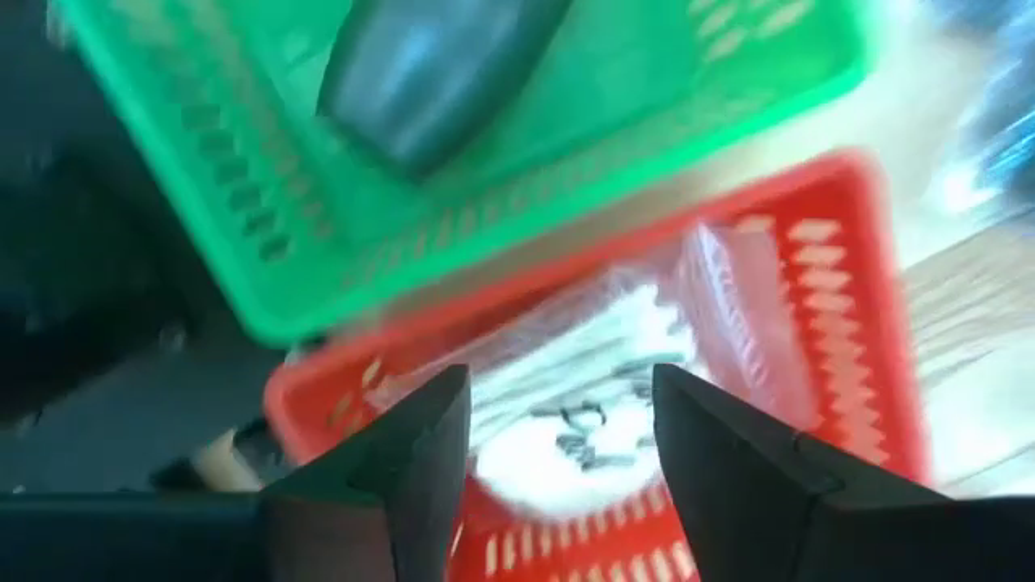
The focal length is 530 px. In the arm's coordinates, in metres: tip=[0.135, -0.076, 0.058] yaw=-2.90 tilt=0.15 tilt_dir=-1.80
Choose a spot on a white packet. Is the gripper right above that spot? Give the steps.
White packet: pixel (599, 422)
Going straight down, the gripper lands at: (548, 334)
Gap right in the image ≈ 0.016 m
Gap up in the image ≈ -0.030 m
Image right, in the arm's axes = (cos(yaw), sin(yaw)) = (cos(-2.90), sin(-2.90)) = (-0.971, -0.239)
Image up, in the arm's axes = (-sin(yaw), cos(yaw)) = (0.239, -0.971)
Move = gap right × image right + gap up × image up = 0.016 × (-0.971, -0.239) + (-0.030) × (0.239, -0.971) = (-0.023, 0.025) m
New position = tip + move = (0.135, -0.076) + (-0.023, 0.025) = (0.112, -0.051) m
Length of the move = √((-0.023)² + 0.025²) = 0.034 m
Lined up (within 0.02 m)? 0.034 ≥ 0.02, so no
